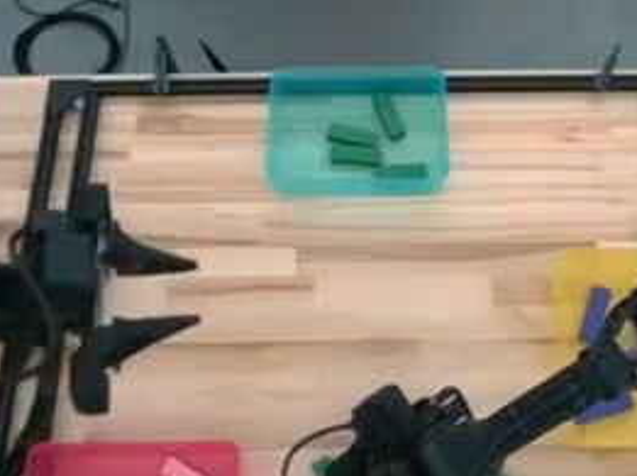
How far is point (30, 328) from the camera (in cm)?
61.1
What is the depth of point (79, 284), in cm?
56.8
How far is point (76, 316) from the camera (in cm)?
59.9
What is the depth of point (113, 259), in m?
0.666
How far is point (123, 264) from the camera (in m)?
0.668
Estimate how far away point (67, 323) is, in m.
0.615
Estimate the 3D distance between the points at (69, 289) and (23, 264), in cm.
7.0
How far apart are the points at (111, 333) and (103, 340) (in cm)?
0.8
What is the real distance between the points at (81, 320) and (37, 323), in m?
0.033
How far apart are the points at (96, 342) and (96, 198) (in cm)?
12.3
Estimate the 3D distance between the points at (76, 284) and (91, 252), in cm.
9.1
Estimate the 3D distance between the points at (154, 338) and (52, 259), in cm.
11.5
